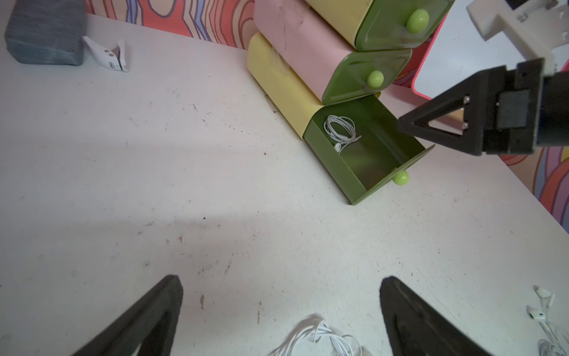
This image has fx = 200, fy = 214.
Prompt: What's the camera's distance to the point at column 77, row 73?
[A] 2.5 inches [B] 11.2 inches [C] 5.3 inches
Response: B

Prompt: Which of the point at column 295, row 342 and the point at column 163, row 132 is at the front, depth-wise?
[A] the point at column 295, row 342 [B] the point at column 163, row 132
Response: A

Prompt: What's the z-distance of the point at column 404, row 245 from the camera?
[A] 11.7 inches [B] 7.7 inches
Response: A

